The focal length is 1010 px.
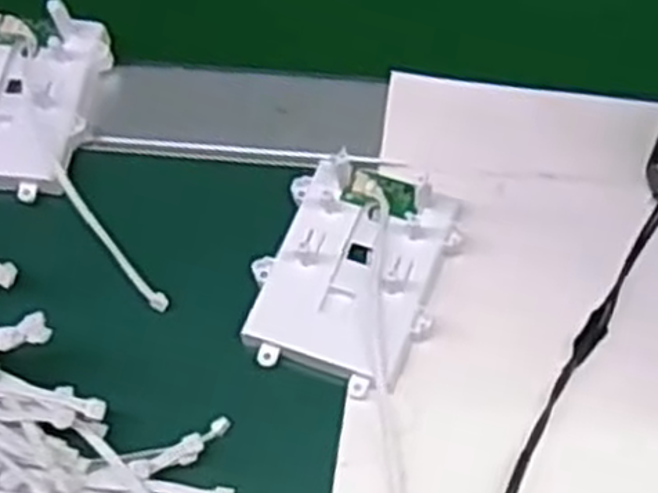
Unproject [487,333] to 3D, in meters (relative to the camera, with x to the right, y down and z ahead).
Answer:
(0.060, 0.033, 0.381)

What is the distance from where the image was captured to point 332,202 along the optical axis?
39.4 centimetres

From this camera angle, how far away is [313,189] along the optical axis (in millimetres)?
400

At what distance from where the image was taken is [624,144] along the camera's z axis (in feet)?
1.29

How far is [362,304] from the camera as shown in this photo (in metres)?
0.38

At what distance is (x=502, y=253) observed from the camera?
0.40 meters

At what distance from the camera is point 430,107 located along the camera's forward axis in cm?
41.5

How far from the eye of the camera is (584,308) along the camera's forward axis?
0.38m

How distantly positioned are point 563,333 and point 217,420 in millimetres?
131

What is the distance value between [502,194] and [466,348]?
2.71 inches

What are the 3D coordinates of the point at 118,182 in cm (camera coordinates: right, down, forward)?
(-8.5, -2.6, 41.7)

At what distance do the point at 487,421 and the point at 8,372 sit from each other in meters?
0.17

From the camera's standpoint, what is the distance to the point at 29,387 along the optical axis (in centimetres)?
36.7

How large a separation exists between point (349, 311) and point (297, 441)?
0.05 m

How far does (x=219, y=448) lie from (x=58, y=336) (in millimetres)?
74

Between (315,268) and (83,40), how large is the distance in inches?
5.82

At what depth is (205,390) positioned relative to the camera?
0.37 metres

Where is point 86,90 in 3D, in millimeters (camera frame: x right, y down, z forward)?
(-102, -66, 434)
